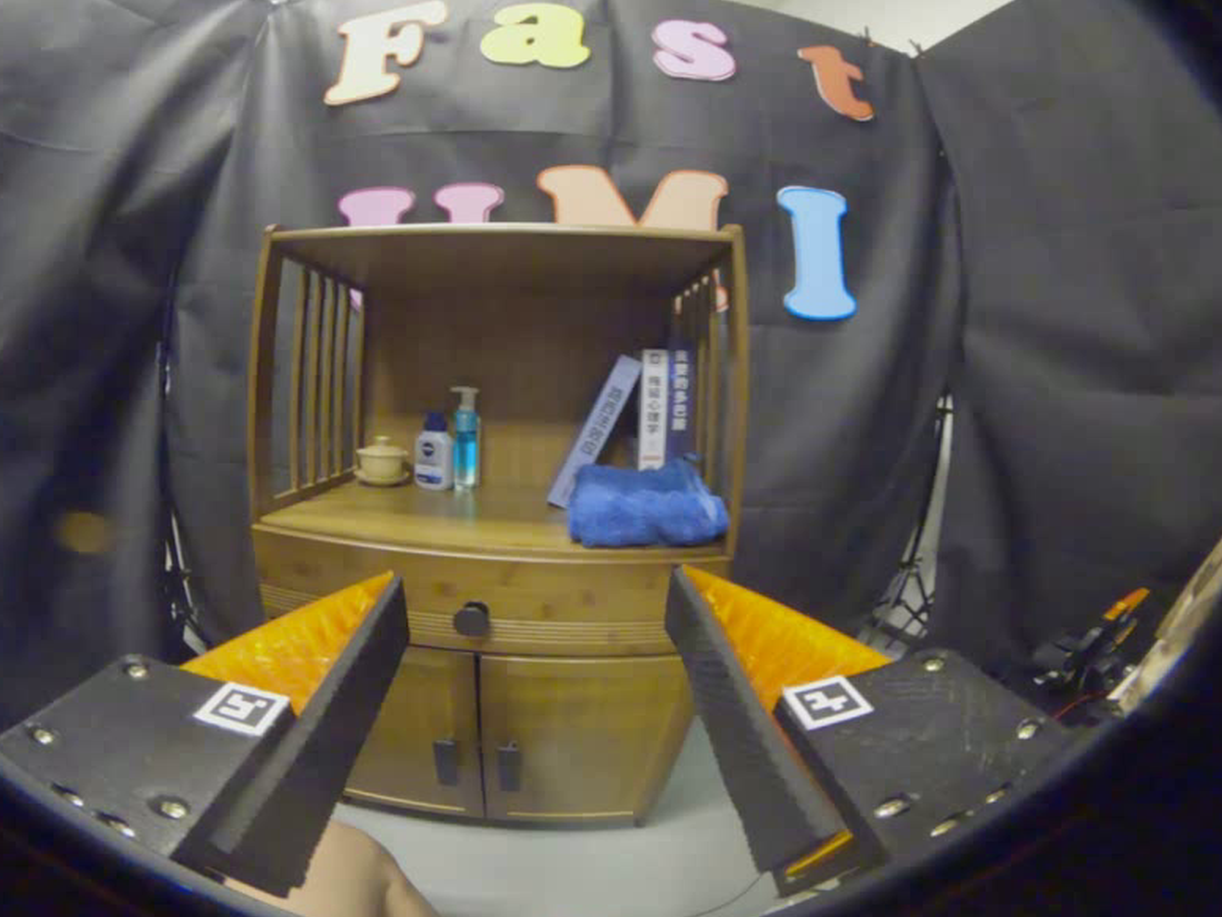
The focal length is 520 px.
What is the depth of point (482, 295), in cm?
88.6
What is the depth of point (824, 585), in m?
0.911
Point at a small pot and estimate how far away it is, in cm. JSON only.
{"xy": [381, 459], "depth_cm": 77.5}
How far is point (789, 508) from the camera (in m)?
0.887
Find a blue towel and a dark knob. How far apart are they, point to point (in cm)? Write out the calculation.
Blue towel: pixel (633, 506), depth ≈ 51.7 cm
Dark knob: pixel (473, 619), depth ≈ 47.3 cm
Gap in the image plane ≈ 21.1 cm
Depth gap = 51.7 - 47.3 = 4.4 cm
Distance = √(gap in the image plane² + depth gap²) = √(21.1² + 4.4²) = 21.6 cm
